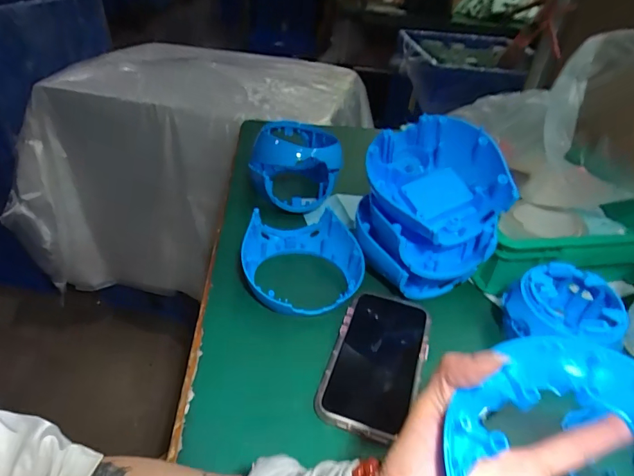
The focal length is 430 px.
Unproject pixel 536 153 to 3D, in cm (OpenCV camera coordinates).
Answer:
(27.3, -10.5, 55.2)

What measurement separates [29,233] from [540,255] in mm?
1274

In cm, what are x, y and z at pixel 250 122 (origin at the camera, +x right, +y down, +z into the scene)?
(-14.6, -24.8, 93.0)

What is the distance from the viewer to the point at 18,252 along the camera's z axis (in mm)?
1529

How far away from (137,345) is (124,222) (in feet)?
1.487

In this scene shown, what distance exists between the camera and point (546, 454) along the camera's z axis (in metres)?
0.221

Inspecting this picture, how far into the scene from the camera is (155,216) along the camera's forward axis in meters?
1.286

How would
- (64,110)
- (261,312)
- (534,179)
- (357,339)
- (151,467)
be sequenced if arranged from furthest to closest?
(64,110)
(261,312)
(534,179)
(357,339)
(151,467)

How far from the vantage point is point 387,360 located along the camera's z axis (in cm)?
51.4

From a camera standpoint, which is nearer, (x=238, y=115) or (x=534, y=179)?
(x=534, y=179)

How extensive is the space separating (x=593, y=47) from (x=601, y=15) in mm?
352

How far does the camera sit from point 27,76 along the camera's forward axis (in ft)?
4.103

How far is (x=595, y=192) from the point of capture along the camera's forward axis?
49.9 centimetres

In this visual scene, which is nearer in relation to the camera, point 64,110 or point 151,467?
point 151,467

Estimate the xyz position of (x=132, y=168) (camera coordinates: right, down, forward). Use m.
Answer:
(-0.524, -0.196, 1.193)

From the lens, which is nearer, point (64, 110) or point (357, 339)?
point (357, 339)

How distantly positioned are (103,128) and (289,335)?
2.553 ft

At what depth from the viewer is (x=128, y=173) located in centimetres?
121.4

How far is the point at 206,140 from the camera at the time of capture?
40.28 inches

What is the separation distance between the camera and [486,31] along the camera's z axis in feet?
7.092

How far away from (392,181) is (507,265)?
163 millimetres

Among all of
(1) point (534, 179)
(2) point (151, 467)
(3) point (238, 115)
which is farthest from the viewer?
(3) point (238, 115)

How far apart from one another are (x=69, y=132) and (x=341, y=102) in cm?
74.6
